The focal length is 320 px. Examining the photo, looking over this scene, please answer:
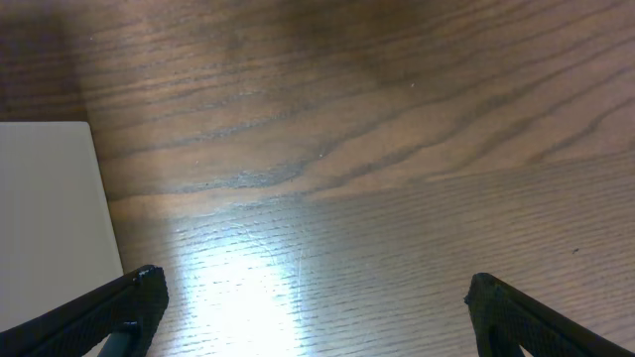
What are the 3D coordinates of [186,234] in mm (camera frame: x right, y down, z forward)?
(-83, 37, 207)

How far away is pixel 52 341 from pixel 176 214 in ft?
0.495

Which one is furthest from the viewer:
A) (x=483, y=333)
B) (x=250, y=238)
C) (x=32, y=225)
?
(x=250, y=238)

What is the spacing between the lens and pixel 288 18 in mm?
187

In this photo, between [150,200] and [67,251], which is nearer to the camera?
[67,251]

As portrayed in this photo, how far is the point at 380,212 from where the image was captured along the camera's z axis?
0.208 metres

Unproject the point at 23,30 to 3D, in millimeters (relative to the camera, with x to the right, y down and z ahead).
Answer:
(-168, -85, 184)

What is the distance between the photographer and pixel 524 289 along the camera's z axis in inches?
8.65

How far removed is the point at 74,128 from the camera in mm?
183

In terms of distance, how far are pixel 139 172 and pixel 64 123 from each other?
0.150 ft

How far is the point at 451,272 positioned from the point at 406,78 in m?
0.131

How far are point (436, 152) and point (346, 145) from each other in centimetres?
5.7

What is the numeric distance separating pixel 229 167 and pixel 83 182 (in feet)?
0.271

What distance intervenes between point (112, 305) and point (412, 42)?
0.192 metres

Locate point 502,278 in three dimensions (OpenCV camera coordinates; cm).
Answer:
(12.8, 6.9, 21.8)

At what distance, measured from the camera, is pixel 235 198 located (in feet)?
0.670

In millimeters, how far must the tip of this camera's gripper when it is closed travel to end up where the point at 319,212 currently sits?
113

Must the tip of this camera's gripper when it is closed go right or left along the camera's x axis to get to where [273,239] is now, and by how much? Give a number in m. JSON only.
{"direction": "left", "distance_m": 0.027}

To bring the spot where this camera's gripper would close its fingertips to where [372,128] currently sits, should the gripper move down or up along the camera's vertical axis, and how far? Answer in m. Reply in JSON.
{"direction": "up", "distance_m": 0.065}

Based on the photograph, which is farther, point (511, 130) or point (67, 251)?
point (511, 130)

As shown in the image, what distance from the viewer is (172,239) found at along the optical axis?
20.8 centimetres

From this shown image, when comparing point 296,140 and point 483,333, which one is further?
point 296,140

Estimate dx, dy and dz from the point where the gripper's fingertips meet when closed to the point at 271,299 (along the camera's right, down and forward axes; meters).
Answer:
(-0.029, 0.048, 0.122)

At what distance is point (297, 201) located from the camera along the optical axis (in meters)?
0.206

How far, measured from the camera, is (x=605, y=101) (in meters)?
0.200

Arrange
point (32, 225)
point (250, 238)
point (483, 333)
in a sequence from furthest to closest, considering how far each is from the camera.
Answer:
point (250, 238), point (32, 225), point (483, 333)

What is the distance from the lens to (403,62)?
7.60 inches
